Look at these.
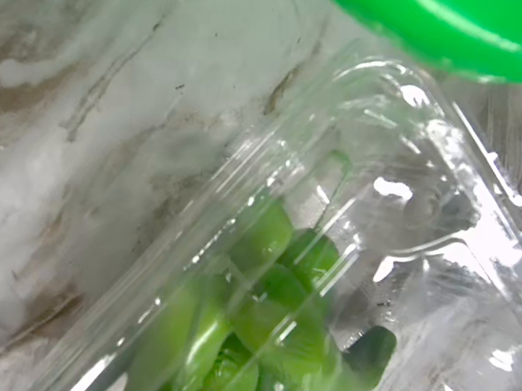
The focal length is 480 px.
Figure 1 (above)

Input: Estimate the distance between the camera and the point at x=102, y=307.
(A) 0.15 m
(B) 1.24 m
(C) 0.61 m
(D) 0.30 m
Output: (A) 0.15 m
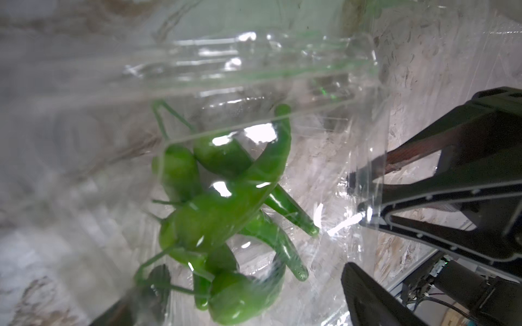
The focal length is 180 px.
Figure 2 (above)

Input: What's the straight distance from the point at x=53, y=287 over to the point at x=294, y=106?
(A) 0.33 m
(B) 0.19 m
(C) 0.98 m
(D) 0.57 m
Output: (B) 0.19 m
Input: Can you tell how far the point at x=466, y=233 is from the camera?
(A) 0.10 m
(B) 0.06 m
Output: (A) 0.10 m
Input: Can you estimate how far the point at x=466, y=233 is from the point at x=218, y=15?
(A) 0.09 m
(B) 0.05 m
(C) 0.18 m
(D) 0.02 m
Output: (C) 0.18 m
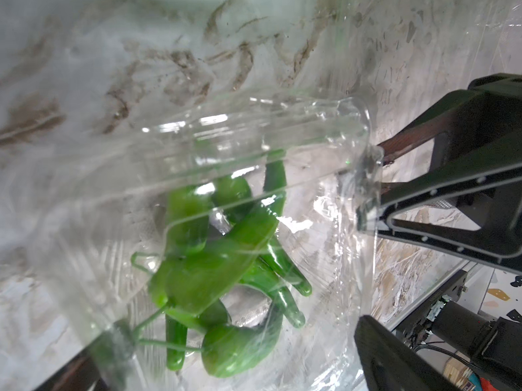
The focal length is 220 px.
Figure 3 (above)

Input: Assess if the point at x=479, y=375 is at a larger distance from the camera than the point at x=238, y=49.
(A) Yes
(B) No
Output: (A) Yes
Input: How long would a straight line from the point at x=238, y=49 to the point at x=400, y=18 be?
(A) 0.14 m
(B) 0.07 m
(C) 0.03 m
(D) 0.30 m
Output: (A) 0.14 m
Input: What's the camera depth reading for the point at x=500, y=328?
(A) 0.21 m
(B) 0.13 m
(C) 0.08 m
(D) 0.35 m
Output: (D) 0.35 m
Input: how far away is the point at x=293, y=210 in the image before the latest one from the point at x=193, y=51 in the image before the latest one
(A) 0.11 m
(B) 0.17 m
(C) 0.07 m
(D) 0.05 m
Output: (A) 0.11 m
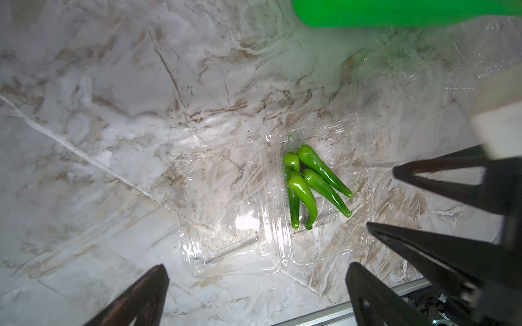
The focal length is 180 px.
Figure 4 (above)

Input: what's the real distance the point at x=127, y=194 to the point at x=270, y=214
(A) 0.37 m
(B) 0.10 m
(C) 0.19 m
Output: (C) 0.19 m
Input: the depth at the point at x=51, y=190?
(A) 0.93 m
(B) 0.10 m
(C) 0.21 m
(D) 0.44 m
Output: (C) 0.21 m
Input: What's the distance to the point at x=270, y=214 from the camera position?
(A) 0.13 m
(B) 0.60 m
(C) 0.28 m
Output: (C) 0.28 m
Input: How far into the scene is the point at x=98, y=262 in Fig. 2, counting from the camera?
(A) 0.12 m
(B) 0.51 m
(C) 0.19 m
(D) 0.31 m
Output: (A) 0.12 m
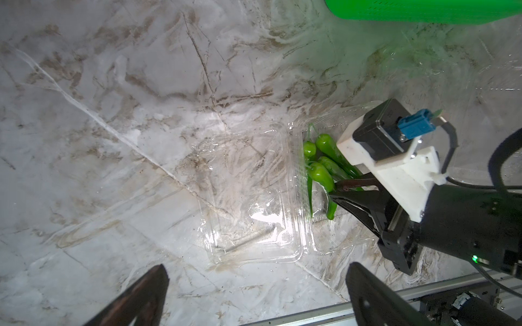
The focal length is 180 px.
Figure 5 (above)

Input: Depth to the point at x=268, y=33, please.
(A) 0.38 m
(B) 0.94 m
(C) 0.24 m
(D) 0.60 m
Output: (C) 0.24 m
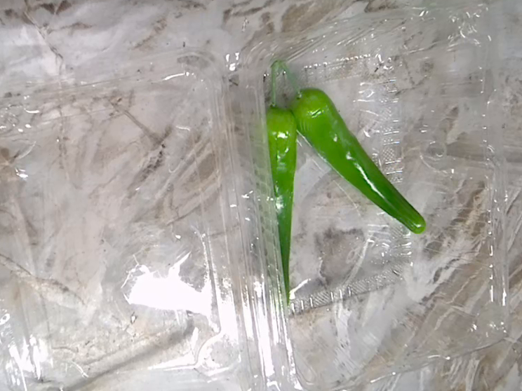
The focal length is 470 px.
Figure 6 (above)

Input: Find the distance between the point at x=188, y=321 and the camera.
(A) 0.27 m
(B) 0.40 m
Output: (A) 0.27 m
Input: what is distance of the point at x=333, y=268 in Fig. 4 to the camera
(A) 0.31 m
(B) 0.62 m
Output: (A) 0.31 m
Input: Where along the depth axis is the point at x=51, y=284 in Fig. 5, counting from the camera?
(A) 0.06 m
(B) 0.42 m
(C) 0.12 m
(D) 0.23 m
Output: (D) 0.23 m
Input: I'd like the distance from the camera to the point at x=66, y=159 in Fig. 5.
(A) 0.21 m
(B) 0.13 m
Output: (A) 0.21 m
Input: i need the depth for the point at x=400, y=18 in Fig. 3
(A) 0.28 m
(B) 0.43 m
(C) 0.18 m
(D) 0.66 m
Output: (C) 0.18 m
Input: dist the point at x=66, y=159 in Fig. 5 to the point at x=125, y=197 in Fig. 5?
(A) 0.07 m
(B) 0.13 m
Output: (A) 0.07 m
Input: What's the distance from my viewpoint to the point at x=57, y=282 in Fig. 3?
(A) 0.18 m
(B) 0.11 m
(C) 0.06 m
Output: (B) 0.11 m
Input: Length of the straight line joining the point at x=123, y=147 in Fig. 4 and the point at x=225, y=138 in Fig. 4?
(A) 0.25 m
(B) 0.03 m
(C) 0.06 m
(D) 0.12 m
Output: (D) 0.12 m
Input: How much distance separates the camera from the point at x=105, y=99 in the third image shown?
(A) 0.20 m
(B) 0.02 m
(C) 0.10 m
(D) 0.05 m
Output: (C) 0.10 m
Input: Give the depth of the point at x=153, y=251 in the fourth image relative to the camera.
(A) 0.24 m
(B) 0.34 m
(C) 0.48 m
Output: (A) 0.24 m
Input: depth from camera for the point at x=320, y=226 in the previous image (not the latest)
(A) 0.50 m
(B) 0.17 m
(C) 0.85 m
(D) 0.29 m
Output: (D) 0.29 m
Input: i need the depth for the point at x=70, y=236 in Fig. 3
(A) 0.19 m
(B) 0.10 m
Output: (B) 0.10 m
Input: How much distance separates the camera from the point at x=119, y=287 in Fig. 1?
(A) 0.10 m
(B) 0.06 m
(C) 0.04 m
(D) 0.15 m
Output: (D) 0.15 m
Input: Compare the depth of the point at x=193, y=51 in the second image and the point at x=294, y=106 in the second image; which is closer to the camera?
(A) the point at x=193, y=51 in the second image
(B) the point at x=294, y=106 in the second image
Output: (A) the point at x=193, y=51 in the second image
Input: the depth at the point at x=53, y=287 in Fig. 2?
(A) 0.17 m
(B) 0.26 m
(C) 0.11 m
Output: (C) 0.11 m
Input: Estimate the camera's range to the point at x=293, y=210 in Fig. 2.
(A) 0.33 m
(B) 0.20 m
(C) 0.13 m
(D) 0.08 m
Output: (C) 0.13 m
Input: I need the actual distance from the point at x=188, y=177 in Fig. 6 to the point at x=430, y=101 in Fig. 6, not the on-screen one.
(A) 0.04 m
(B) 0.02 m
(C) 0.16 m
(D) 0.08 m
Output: (C) 0.16 m
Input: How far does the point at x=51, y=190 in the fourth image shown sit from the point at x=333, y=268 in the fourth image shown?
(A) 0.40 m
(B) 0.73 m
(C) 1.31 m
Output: (A) 0.40 m
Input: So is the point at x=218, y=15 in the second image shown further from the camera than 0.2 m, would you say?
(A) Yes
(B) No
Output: (B) No
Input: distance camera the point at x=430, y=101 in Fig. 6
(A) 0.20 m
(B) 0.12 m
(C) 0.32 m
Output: (C) 0.32 m
